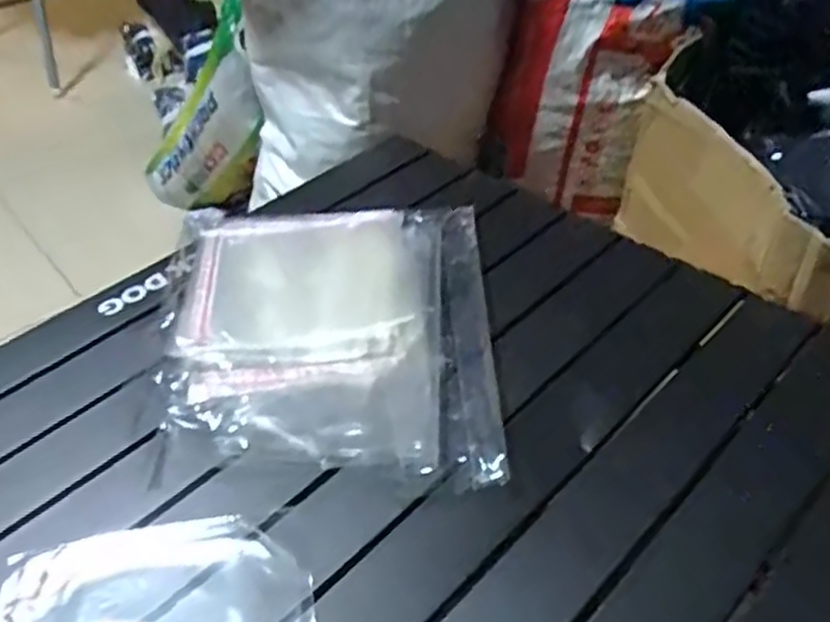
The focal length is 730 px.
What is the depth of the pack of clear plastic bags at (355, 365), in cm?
57.4
